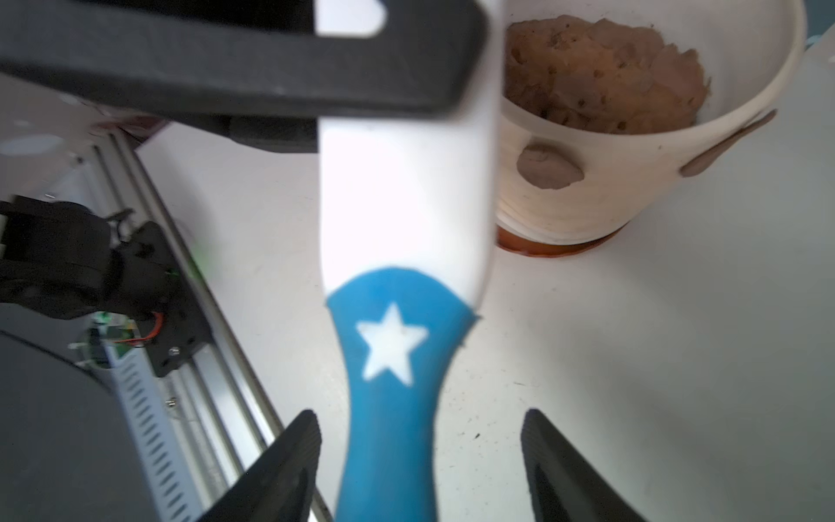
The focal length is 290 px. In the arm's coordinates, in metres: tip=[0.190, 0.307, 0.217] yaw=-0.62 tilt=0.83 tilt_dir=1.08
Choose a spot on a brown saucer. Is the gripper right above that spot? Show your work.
Brown saucer: pixel (509, 242)
Where the gripper would land: (420, 425)
Offset right in the image ≈ 0.064 m
Offset up in the image ≈ 0.134 m
Image right, in the arm's axes = (cos(yaw), sin(yaw)) = (cos(-0.62), sin(-0.62)) = (0.814, -0.581)
Image up, in the arm's axes = (-sin(yaw), cos(yaw)) = (0.581, 0.814)
Move = offset right × image right + offset up × image up = 0.064 × (0.814, -0.581) + 0.134 × (0.581, 0.814) = (0.130, 0.072) m
Target = tip + move = (0.190, 0.307) + (0.130, 0.072) = (0.320, 0.379) m
Distance to move = √(0.130² + 0.072²) = 0.149 m
Lined up (within 0.02 m)? 0.149 ≥ 0.02, so no
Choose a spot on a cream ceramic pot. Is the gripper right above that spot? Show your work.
Cream ceramic pot: pixel (746, 37)
Where the gripper would land: (420, 425)
Offset right in the image ≈ 0.210 m
Offset up in the image ≈ 0.212 m
Image right, in the arm's axes = (cos(yaw), sin(yaw)) = (cos(-0.62), sin(-0.62)) = (0.814, -0.581)
Image up, in the arm's axes = (-sin(yaw), cos(yaw)) = (0.581, 0.814)
Move = offset right × image right + offset up × image up = 0.210 × (0.814, -0.581) + 0.212 × (0.581, 0.814) = (0.294, 0.051) m
Target = tip + move = (0.190, 0.307) + (0.294, 0.051) = (0.484, 0.358) m
Distance to move = √(0.294² + 0.051²) = 0.298 m
Lined up (within 0.02 m)? 0.298 ≥ 0.02, so no
